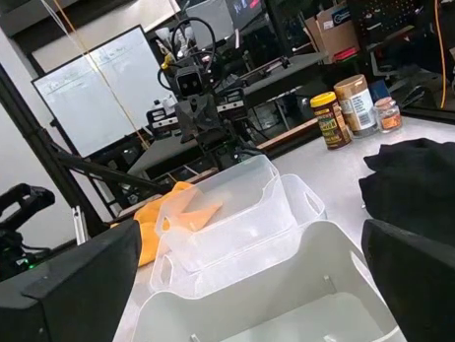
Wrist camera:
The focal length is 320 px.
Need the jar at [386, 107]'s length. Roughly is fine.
The object referred to as the jar at [386, 107] is roughly 6 centimetres long.

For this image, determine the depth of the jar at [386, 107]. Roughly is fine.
Measured from the camera, the jar at [386, 107] is 59 centimetres away.

